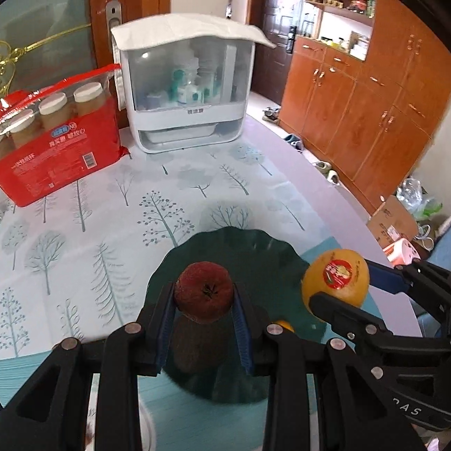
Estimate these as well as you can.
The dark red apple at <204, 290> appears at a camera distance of 104 mm.
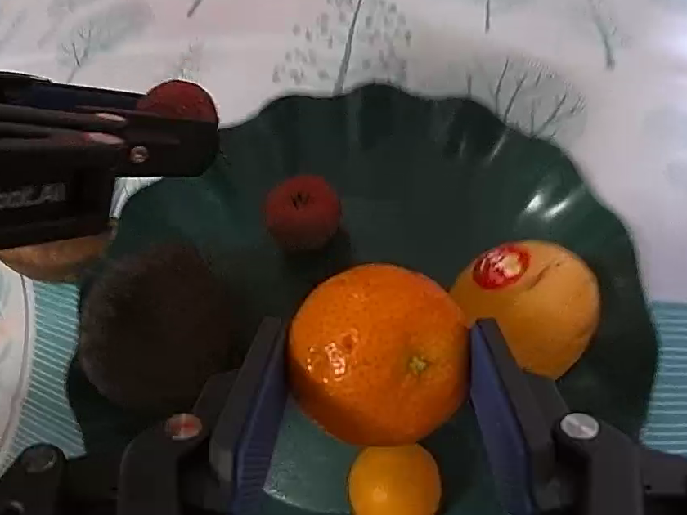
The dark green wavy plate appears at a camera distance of 225 mm.
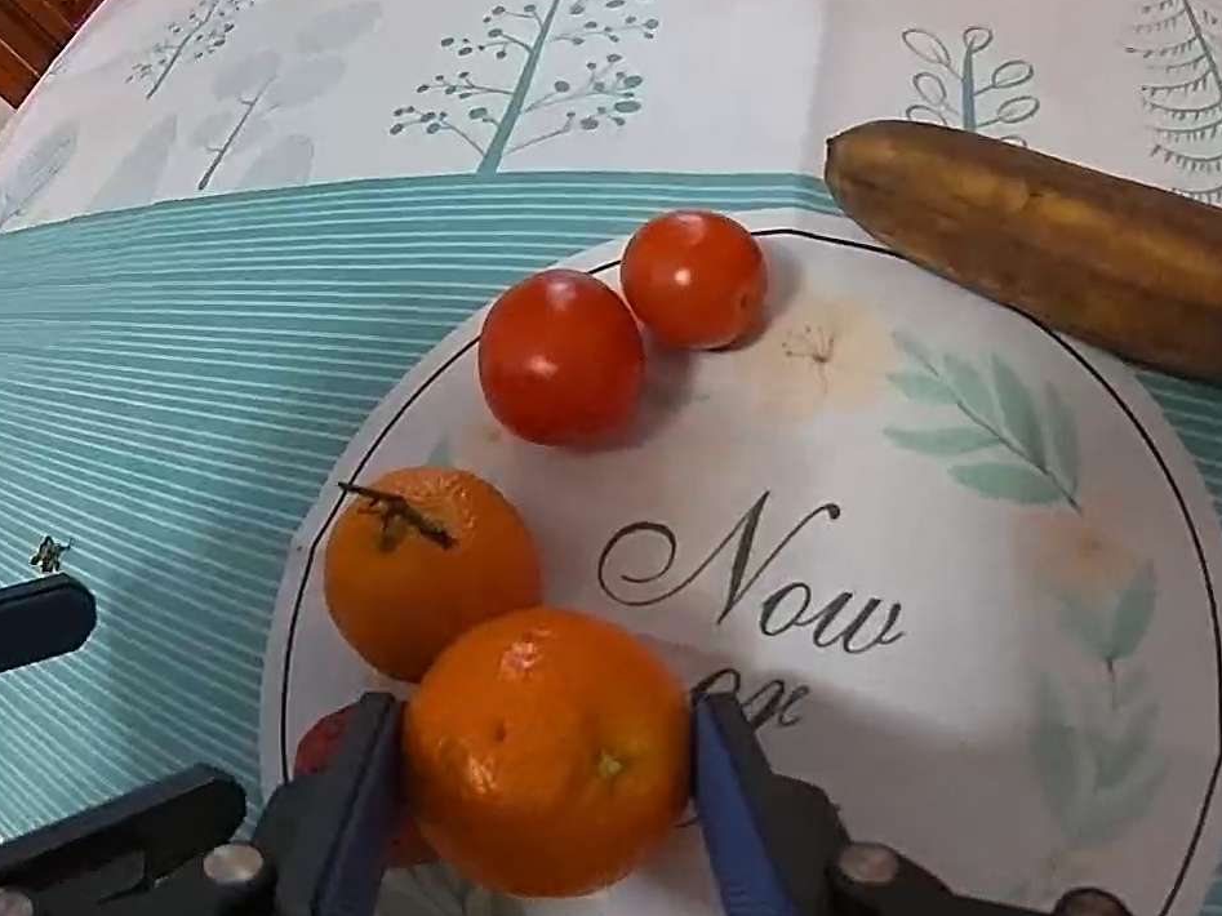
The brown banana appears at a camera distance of 98 mm.
